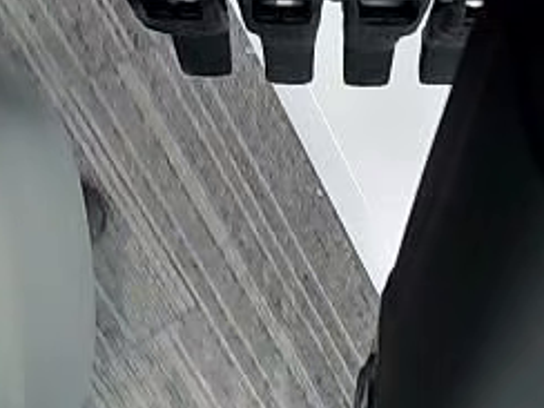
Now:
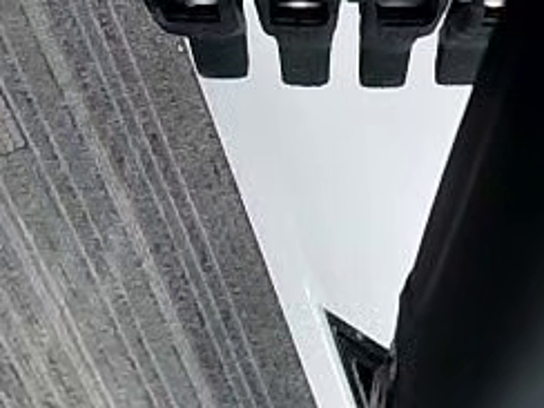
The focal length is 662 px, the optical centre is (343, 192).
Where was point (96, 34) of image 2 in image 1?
[247, 195]
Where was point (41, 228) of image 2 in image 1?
[216, 378]
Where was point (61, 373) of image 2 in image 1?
out of view
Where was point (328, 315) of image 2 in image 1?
out of view
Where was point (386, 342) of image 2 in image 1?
out of view
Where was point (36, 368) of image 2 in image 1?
out of view
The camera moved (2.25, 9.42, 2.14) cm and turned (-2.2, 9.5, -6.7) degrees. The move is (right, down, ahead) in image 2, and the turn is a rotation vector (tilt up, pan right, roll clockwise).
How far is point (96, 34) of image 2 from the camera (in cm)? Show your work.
Same point in image 1: (247, 195)
Lens distortion: small
Corrected for the turn = (247, 195) rotated by (2.2, -9.5, 6.7) degrees = (133, 151)
Shift in y = 151 - 34 = 117 px
Pixels from centre = 151 - 192 = -41 px
Depth = (focal length * move down - pixels from centre * move ahead) / shift = (662 * 9.42 - (-41) * 2.14) / 117 = (6236.04 - (-87.74)) / 117 = 6323.78 / 117 = 54.0 cm
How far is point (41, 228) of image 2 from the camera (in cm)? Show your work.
Same point in image 1: (216, 378)
Lens distortion: small
Corrected for the turn = (216, 378) rotated by (2.2, -9.5, 6.7) degrees = (79, 336)
Shift in y = 336 - 228 = 108 px
Pixels from centre = 336 - 192 = 144 px
Depth = (focal length * move down - pixels from centre * move ahead) / shift = (662 * 9.42 - 144 * 2.14) / 108 = (6236.04 - 308.16) / 108 = 5927.88 / 108 = 54.9 cm
